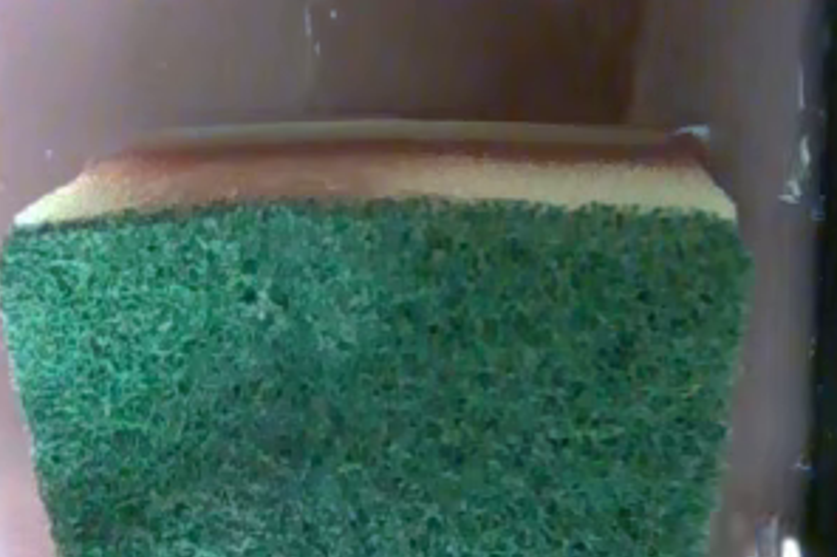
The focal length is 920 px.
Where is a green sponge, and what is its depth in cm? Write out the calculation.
Pixel: (380, 513)
Endpoints: (41, 486), (713, 486)
Size in pixels = 713 - 41 = 672 px
Actual size ~ 5.2 cm
Distance from the camera = focal length * actual size / size in pixels = 920 * 5.2 / 672 = 7.1 cm
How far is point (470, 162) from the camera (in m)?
0.076
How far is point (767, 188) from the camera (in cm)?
9.0
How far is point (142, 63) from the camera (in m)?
0.090
